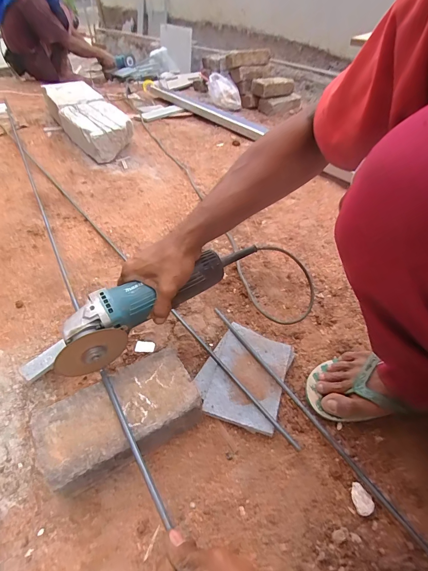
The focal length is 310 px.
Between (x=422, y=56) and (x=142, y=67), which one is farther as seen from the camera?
(x=142, y=67)

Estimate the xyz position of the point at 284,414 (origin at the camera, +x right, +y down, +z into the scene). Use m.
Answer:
(0.111, 0.204, 0.497)

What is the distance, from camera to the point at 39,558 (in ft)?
1.224

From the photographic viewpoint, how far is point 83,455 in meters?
0.384

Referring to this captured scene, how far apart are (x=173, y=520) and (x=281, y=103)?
1695 millimetres

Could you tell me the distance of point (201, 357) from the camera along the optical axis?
1.839ft

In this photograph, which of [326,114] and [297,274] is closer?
[326,114]

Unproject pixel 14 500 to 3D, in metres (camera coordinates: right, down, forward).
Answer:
(-0.268, 0.290, 0.423)

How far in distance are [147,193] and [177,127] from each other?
0.615 m

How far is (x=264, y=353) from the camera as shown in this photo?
534 millimetres

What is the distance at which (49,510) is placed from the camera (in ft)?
1.340

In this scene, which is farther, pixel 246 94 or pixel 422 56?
pixel 246 94

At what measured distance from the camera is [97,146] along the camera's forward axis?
1.033m

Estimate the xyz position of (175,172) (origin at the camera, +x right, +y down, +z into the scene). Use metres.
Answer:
(-0.133, -0.394, 1.093)

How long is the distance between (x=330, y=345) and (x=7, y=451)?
1.792ft

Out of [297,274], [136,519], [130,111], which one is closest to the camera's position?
[136,519]

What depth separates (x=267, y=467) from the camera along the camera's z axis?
448 mm

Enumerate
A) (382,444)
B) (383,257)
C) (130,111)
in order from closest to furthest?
(383,257)
(382,444)
(130,111)

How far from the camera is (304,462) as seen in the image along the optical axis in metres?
0.452

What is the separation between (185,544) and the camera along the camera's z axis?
30.9 centimetres

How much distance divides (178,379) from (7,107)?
1.750 meters

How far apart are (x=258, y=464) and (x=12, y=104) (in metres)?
1.971

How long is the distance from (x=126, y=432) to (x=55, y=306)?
1.099 feet
